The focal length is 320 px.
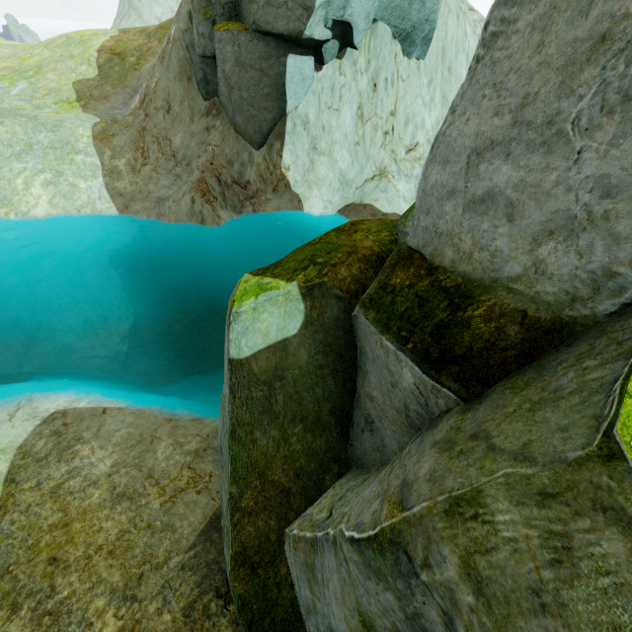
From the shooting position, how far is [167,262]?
18297mm

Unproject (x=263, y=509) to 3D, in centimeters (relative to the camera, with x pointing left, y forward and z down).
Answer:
(95, 569, 348)

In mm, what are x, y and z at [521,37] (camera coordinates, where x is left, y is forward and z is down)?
(-1997, 3064, -2705)

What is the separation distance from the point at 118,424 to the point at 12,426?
2.76 meters

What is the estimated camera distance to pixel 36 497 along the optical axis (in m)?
7.25

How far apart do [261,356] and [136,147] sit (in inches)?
777

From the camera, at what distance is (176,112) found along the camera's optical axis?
61.7 ft

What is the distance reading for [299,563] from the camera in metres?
3.84

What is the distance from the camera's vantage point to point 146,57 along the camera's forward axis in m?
24.1

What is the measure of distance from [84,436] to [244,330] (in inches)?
252

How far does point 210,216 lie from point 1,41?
50.3 m

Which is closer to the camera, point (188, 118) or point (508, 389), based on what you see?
point (508, 389)

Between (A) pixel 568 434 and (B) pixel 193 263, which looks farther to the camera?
(B) pixel 193 263

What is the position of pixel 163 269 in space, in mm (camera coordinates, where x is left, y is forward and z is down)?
(8842, 18312, -2718)

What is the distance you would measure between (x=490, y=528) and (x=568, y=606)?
0.40 m

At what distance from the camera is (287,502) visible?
5.61m

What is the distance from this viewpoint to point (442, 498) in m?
2.05

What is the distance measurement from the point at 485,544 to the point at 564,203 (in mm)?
2711

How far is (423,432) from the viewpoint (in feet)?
9.89

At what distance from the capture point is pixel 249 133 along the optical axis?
17.9 m

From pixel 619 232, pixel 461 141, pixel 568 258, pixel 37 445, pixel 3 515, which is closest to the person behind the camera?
pixel 619 232

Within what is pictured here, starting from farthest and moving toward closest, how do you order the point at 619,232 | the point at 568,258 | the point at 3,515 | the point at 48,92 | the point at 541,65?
the point at 48,92
the point at 3,515
the point at 541,65
the point at 568,258
the point at 619,232

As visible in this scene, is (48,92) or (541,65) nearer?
(541,65)
